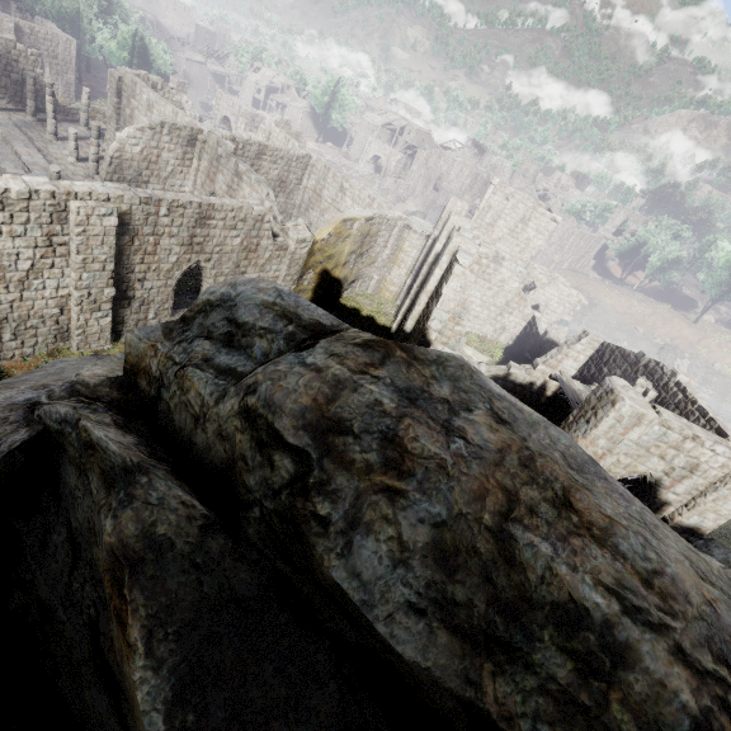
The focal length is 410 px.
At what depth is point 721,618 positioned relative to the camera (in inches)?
55.5

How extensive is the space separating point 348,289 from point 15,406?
1067 inches

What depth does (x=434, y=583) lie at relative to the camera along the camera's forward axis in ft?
5.01

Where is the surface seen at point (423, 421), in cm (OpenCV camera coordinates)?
(26, 24, 178)

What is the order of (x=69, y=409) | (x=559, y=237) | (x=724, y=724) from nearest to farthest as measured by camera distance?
(x=724, y=724)
(x=69, y=409)
(x=559, y=237)

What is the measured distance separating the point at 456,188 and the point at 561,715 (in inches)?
2814

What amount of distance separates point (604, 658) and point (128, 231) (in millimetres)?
17988

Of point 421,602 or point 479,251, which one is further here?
point 479,251

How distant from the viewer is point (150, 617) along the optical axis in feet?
5.97

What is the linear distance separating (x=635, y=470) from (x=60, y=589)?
14.9m

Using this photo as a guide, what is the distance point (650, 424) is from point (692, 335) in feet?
194

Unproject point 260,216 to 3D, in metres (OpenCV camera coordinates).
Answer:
(-4.92, -7.10, 19.19)

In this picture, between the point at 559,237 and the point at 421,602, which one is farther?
the point at 559,237

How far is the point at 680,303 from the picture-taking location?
66844 millimetres

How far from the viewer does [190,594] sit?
184 centimetres

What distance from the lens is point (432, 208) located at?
6530 centimetres

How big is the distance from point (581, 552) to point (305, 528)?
105 centimetres

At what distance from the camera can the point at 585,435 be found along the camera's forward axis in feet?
39.7

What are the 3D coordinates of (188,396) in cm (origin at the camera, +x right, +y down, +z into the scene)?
(-99, 17, 232)

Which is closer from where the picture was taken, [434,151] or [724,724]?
[724,724]

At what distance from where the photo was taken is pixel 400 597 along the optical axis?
5.03 ft

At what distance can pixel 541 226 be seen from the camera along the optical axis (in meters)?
31.4

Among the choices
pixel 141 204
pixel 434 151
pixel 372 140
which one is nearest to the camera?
pixel 141 204
